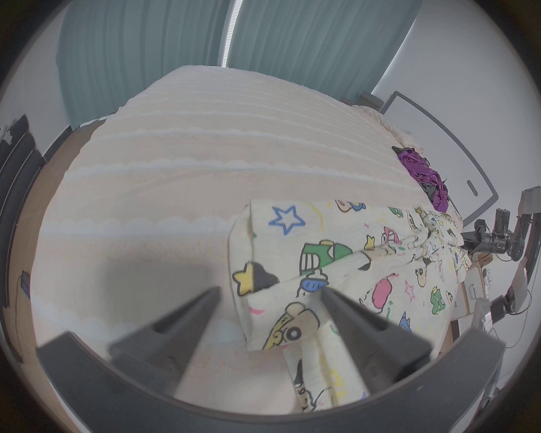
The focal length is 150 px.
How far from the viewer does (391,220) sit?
169 mm

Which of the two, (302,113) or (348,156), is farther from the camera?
(302,113)

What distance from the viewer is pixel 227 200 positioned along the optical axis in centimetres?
12.9

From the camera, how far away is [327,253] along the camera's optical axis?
0.11 metres

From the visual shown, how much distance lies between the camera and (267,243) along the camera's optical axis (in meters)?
0.11

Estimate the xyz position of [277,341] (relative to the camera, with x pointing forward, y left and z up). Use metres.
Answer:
(0.073, -0.005, -0.077)

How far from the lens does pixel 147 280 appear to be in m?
0.07

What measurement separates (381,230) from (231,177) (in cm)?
18.2

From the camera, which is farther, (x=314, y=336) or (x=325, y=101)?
(x=325, y=101)

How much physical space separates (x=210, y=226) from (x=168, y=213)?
0.04 meters

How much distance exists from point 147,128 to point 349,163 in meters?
0.35

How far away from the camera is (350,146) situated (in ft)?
1.05

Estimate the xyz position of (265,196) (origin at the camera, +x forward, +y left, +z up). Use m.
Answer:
(0.143, 0.004, 0.019)

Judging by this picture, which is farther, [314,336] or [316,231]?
[316,231]

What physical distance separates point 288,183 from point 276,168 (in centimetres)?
2.6

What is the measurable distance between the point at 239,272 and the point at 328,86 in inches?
78.25

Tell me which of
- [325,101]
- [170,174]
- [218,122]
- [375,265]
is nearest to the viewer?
[375,265]

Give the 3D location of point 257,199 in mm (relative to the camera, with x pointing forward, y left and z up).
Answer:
(136, 11, 16)

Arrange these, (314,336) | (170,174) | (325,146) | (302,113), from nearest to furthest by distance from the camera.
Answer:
(314,336) → (170,174) → (325,146) → (302,113)

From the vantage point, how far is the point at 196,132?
177 mm

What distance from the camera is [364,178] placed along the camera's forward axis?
0.24 m

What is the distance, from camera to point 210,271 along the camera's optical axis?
0.302ft
